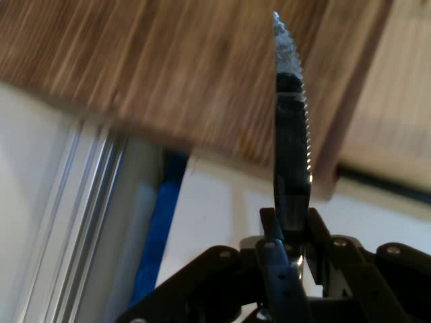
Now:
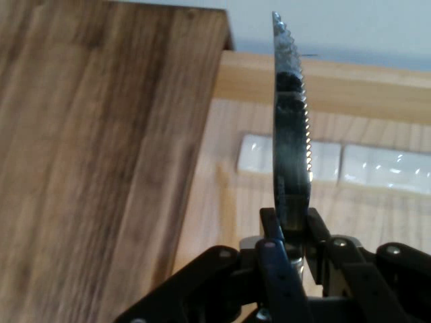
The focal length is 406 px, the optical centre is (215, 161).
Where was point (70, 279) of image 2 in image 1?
[265, 59]
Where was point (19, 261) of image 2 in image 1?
[215, 43]
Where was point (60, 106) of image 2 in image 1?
out of view
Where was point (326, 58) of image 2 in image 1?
out of view
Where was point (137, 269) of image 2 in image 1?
[336, 51]
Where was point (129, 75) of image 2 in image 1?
out of view
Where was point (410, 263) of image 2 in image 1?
on the gripper
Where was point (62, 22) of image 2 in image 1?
out of view
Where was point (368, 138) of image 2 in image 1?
out of view
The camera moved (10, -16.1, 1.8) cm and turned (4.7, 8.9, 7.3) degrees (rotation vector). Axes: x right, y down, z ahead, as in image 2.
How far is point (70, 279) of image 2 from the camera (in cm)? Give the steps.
Same point in image 1: (265, 59)
Lens distortion: small
Without the rotation = (265, 59) rotated by (-4.7, -8.9, -7.3) degrees = (191, 93)
Parallax in y = 93 - 279 = -186 px
Pixels from centre = 93 - 161 = -68 px
Depth = (focal length * move down - pixels from centre * move ahead) / parallax = (406 * (-16.1) - (-68) * 1.8) / (-186) = (-6536.6 - (-122.4)) / (-186) = -6414.2 / (-186) = 34.5 cm
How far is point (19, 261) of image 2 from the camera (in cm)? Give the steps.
Same point in image 1: (215, 43)
Lens distortion: small
Without the rotation = (215, 43) rotated by (-4.7, -8.9, -7.3) degrees = (139, 82)
Parallax in y = 82 - 261 = -179 px
Pixels from centre = 82 - 161 = -79 px
Depth = (focal length * move down - pixels from centre * move ahead) / parallax = (406 * (-16.1) - (-79) * 1.8) / (-179) = (-6536.6 - (-142.2)) / (-179) = -6394.4 / (-179) = 35.7 cm
